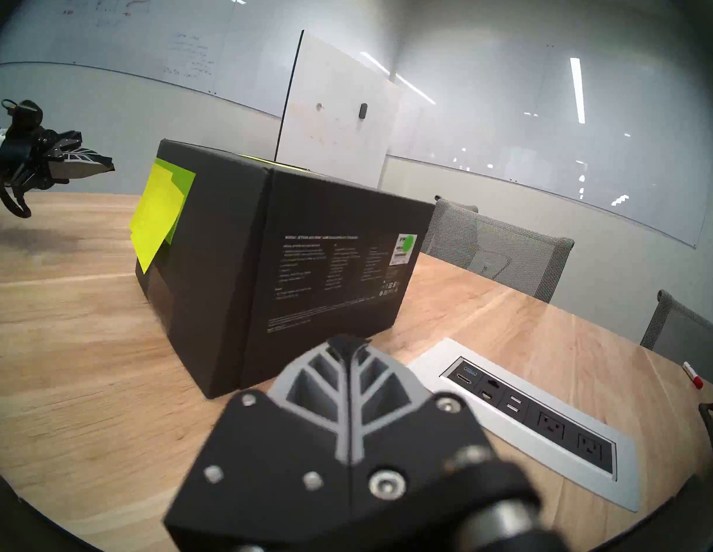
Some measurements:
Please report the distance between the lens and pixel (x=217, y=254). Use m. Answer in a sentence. In this image, the depth of pixel (x=217, y=254) is roughly 0.174 m.
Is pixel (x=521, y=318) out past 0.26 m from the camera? Yes.
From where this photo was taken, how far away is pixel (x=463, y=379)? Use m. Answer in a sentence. The camera is separated from pixel (x=463, y=379) by 0.284 m.
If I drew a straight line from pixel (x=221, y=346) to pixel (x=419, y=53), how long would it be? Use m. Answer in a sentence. Measured in 3D, the distance from pixel (x=221, y=346) to pixel (x=419, y=53) is 3.408 m.
